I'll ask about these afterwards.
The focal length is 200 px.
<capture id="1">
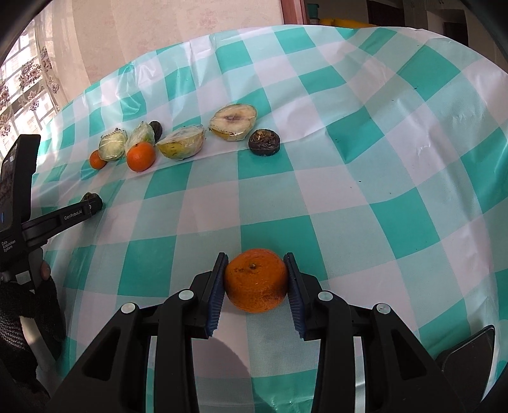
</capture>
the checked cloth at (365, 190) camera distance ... 16.1 centimeters.
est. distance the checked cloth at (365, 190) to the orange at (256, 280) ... 13.4 centimeters.
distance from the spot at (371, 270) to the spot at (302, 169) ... 11.8 centimeters.
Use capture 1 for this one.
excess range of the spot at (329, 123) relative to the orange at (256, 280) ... 11.0 centimeters.
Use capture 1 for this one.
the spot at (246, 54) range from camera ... 24.9 centimeters.
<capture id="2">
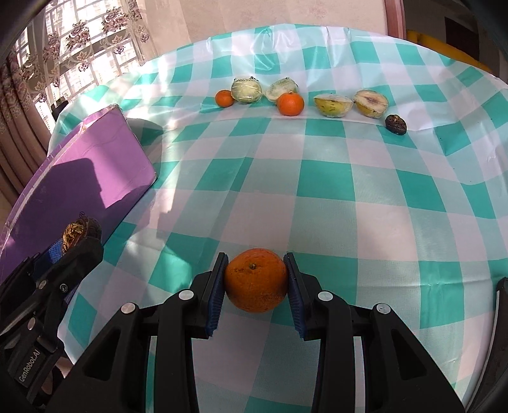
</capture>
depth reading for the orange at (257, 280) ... 9.2 centimeters.
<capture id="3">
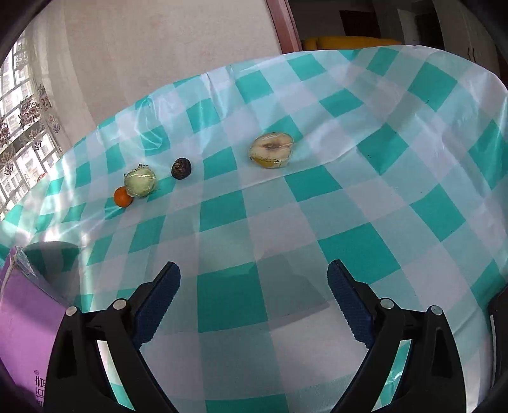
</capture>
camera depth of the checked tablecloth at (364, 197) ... 18.8 centimeters.
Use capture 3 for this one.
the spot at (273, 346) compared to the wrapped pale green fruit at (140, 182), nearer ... The spot at (273, 346).
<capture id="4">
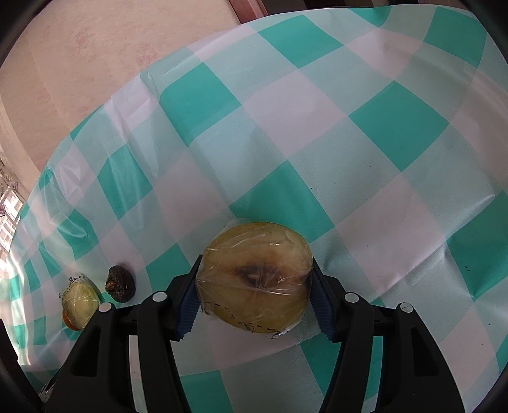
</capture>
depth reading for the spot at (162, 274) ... 16.0 centimeters.
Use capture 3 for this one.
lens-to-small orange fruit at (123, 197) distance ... 30.2 centimeters.
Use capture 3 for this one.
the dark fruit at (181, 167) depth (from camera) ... 31.2 centimeters.
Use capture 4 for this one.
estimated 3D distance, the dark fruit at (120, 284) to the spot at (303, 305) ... 17.4 centimeters.
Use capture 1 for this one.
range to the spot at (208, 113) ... 28.5 centimeters.
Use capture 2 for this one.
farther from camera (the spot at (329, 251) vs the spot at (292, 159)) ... The spot at (292, 159).
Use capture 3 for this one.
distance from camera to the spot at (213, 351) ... 11.5 centimeters.
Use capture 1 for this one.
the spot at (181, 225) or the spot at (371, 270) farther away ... The spot at (181, 225).
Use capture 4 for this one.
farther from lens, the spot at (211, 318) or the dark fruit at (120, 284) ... The dark fruit at (120, 284).
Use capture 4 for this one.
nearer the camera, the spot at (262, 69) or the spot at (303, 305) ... The spot at (303, 305).
